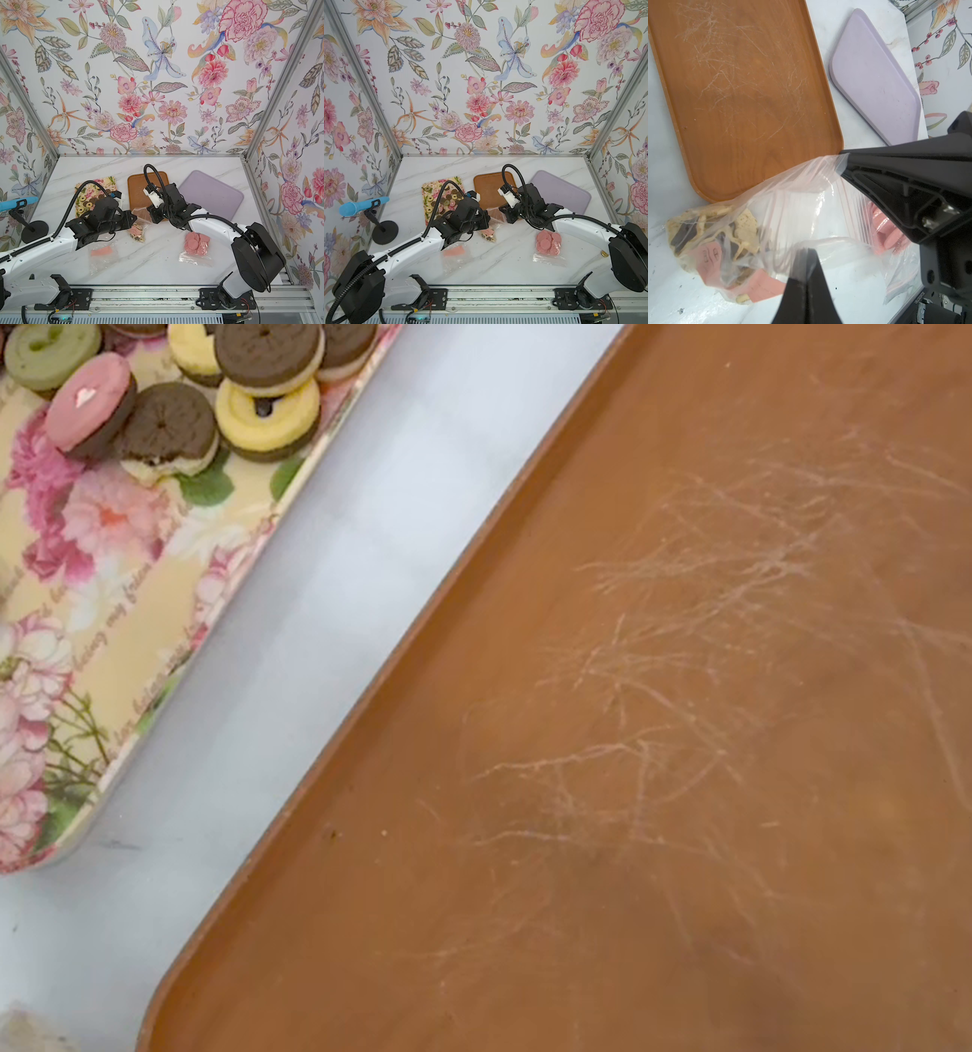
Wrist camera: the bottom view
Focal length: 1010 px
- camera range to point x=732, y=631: 25.9 centimetres.
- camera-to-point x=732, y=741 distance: 24.6 centimetres.
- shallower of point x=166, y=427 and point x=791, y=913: Point x=791, y=913.
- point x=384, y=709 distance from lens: 24.9 centimetres.
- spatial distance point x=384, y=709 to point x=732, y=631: 8.5 centimetres.
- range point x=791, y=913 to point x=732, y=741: 4.0 centimetres.
